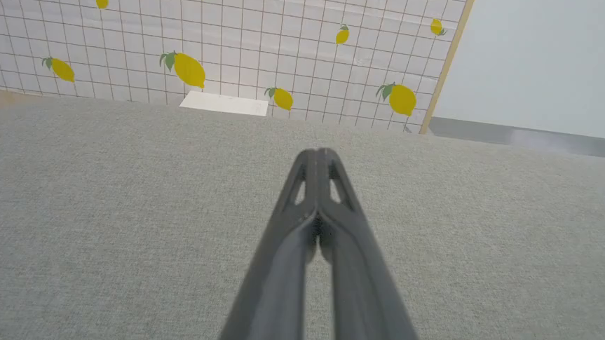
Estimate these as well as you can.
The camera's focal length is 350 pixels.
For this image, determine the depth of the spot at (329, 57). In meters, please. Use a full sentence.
The distance from the camera to the spot at (329, 57) is 0.870 m.
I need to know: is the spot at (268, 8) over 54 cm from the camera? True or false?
true
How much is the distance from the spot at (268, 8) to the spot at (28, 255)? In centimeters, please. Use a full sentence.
The segment joining the spot at (268, 8) and the spot at (28, 255) has a length of 72.9 cm.
